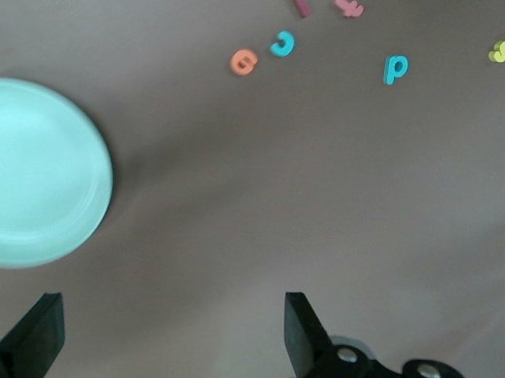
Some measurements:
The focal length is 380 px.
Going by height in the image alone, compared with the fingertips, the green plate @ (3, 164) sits higher.
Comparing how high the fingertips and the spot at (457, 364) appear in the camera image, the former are higher.
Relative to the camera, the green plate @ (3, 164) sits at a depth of 385 mm.
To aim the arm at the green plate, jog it 191 mm to the left and 36 mm up.
